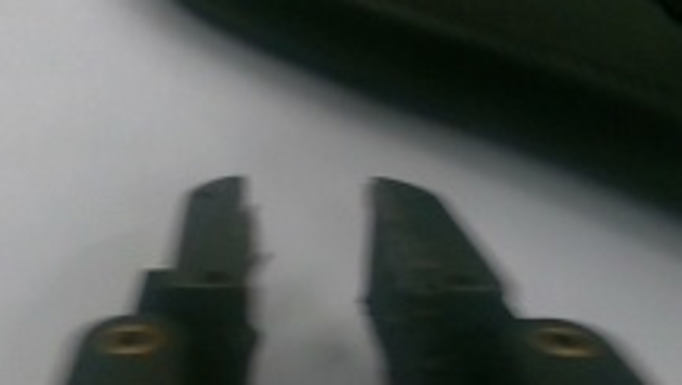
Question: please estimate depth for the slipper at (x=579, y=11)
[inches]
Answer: 6.0

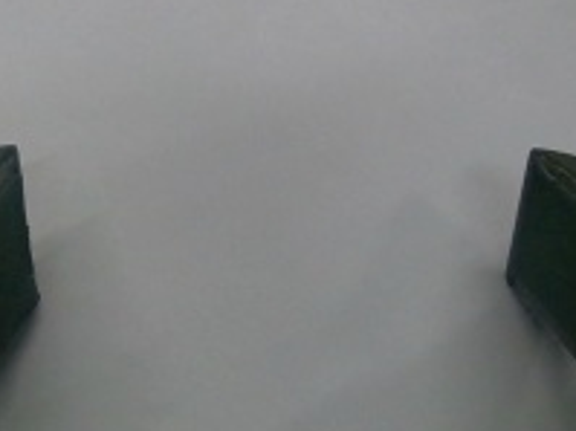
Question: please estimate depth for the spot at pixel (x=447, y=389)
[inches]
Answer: 3.9

